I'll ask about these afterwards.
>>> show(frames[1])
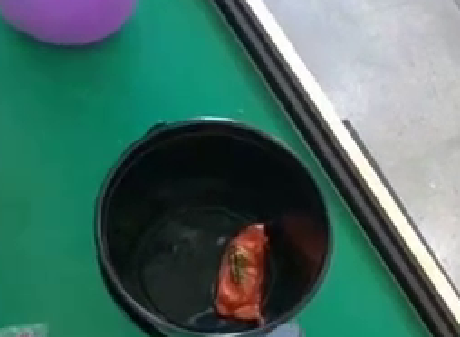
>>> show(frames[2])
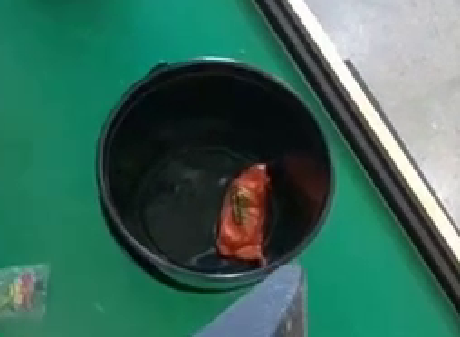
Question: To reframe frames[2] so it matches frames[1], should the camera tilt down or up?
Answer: up

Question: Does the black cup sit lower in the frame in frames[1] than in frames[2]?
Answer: yes

